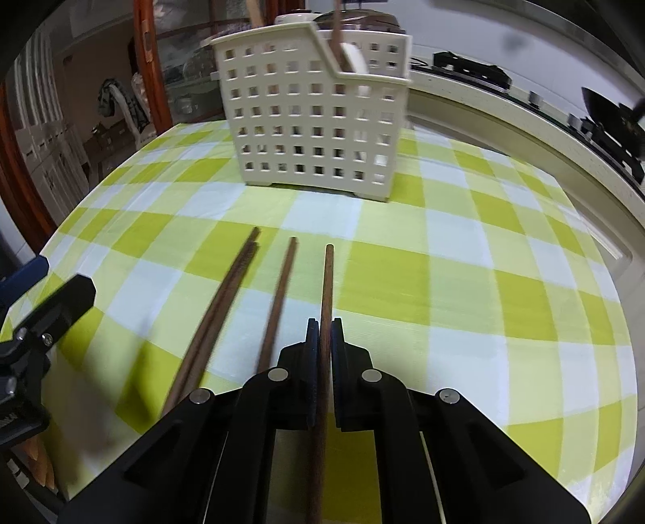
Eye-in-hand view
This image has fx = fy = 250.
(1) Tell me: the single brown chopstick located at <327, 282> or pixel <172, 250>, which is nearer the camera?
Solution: The single brown chopstick located at <327, 282>
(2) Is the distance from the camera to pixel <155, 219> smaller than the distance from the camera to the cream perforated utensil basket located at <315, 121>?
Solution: No
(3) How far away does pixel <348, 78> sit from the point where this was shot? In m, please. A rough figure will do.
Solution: Approximately 0.13 m
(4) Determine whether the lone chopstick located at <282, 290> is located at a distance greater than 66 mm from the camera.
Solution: Yes
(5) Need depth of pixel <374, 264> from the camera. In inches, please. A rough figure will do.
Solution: Approximately 7 in
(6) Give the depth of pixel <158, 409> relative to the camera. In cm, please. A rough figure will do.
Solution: Approximately 10 cm
